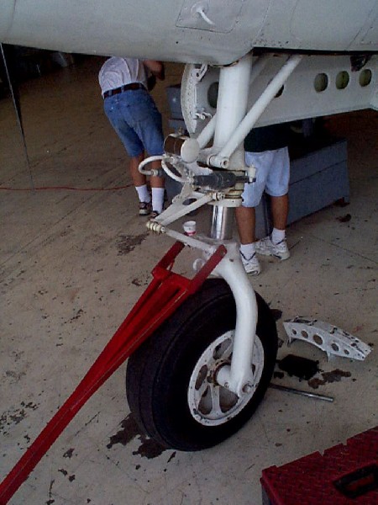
How far should the jaws open to grab the metal fitting on strut at (181, 147)?
=> 9cm
how big is the white painted strut at (243, 326) lengthwise
=> 72cm
Width of the metal tool on floor please.
=> 3cm
What's the straight distance from the metal tool on floor at (301, 392) over to the metal fitting on strut at (181, 147)?
=> 162cm
What is the depth value of the metal fitting on strut at (181, 147)?
=> 358cm
hey which is further back, the metal tool on floor or the white painted strut at (243, 326)
=> The metal tool on floor
